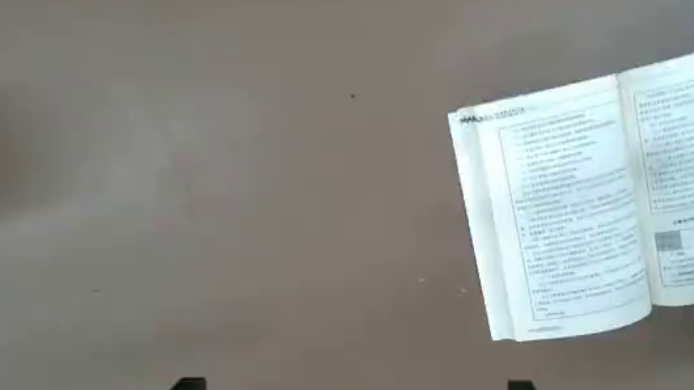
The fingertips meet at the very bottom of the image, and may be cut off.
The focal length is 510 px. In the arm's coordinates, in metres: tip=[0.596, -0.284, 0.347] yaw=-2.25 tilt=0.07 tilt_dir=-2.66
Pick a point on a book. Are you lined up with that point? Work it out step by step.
Book: at (625, 194)
Where the gripper would land: (363, 218)
Gap right in the picture ≈ 0.247 m
Gap up in the picture ≈ 0.026 m
Picture right, in the arm's axes = (cos(yaw), sin(yaw)) = (cos(-2.25), sin(-2.25)) = (-0.628, -0.778)
Picture up, in the arm's axes = (-sin(yaw), cos(yaw)) = (0.778, -0.628)
Move = gap right * picture right + gap up * picture up = 0.247 * (-0.628, -0.778) + 0.026 * (0.778, -0.628) = (-0.135, -0.208) m
New position = tip + move = (0.596, -0.284) + (-0.135, -0.208) = (0.461, -0.492) m
Distance to move = sqrt((-0.135)^2 + (-0.208)^2) = 0.248 m
Lined up (within 0.02 m)? 0.248 >= 0.02, so no
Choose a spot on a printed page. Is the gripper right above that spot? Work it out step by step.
Printed page: at (546, 182)
Where the gripper would land: (363, 218)
Gap right in the picture ≈ 0.170 m
Gap up in the picture ≈ 0.038 m
Picture right, in the arm's axes = (cos(yaw), sin(yaw)) = (cos(-2.25), sin(-2.25)) = (-0.628, -0.778)
Picture up, in the arm's axes = (-sin(yaw), cos(yaw)) = (0.778, -0.628)
Move = gap right * picture right + gap up * picture up = 0.170 * (-0.628, -0.778) + 0.038 * (0.778, -0.628) = (-0.077, -0.156) m
New position = tip + move = (0.596, -0.284) + (-0.077, -0.156) = (0.519, -0.440) m
Distance to move = sqrt((-0.077)^2 + (-0.156)^2) = 0.174 m
Lined up (within 0.02 m)? 0.174 >= 0.02, so no
